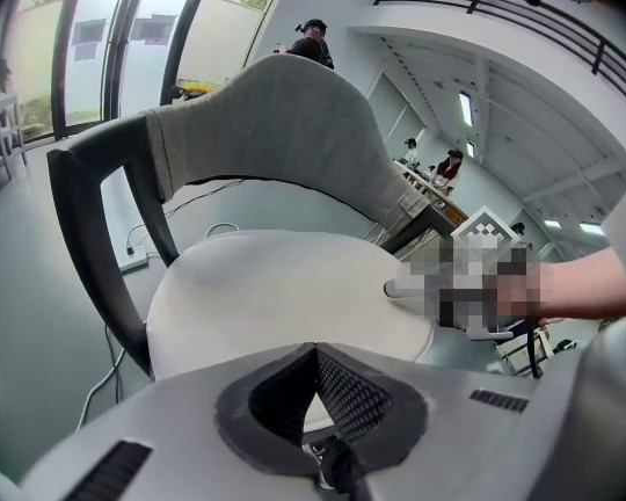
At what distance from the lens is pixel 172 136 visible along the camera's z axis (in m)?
0.14

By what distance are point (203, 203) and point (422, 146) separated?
638.3 centimetres

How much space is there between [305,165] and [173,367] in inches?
16.12

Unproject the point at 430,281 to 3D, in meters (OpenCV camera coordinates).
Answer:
(0.163, 0.041, 0.214)

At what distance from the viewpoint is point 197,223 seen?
0.85 meters

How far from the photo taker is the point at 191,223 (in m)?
0.83

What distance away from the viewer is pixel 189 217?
85.8 centimetres

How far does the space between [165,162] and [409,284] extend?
0.35 metres

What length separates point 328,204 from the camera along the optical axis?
1.75m

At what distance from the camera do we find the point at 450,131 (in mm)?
3972

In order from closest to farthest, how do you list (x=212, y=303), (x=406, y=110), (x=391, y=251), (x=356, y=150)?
1. (x=212, y=303)
2. (x=356, y=150)
3. (x=391, y=251)
4. (x=406, y=110)

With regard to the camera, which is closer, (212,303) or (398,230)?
(212,303)

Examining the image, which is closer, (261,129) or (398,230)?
(261,129)

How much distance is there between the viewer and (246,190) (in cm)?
130.2

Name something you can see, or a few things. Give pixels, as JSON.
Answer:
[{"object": "cushion", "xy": [278, 293]}]

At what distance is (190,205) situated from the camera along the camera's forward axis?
0.93 m

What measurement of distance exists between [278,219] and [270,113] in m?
0.95

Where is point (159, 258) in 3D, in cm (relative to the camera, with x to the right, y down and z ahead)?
(-67.5, 2.6, 62.6)
